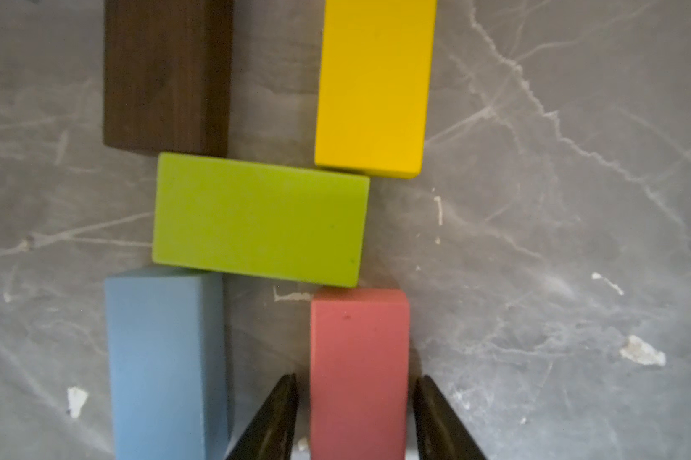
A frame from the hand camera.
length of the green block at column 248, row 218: 2.3 inches
